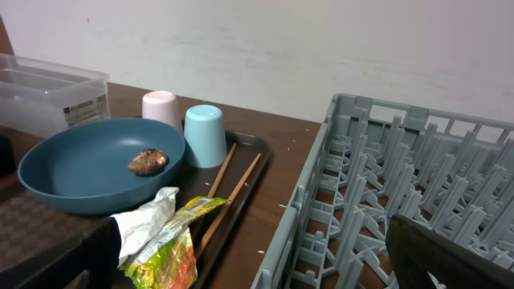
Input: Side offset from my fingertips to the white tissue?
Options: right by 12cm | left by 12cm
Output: left by 12cm
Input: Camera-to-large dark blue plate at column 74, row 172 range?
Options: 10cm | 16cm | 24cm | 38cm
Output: 38cm
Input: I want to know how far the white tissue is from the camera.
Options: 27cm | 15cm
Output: 27cm
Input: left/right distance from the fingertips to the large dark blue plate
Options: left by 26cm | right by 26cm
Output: left by 26cm
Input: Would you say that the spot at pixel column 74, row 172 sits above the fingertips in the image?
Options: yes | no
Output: yes
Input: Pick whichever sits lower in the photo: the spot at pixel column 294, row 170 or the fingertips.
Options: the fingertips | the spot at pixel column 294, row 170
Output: the fingertips
